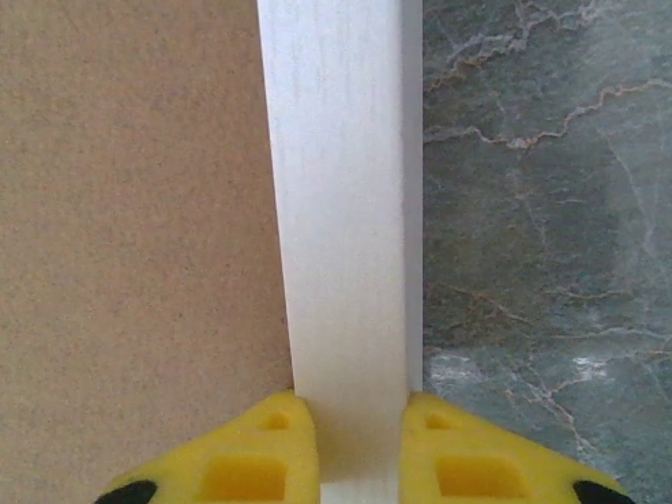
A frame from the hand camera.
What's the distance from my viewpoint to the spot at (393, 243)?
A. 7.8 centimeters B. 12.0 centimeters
A
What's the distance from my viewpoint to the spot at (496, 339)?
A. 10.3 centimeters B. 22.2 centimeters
A
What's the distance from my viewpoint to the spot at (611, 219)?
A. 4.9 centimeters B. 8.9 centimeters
B
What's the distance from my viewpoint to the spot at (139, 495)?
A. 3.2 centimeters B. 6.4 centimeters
B
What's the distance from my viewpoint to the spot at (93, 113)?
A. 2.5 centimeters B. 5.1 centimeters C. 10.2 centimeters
C
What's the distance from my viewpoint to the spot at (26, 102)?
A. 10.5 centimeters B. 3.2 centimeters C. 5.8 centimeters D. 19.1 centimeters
A
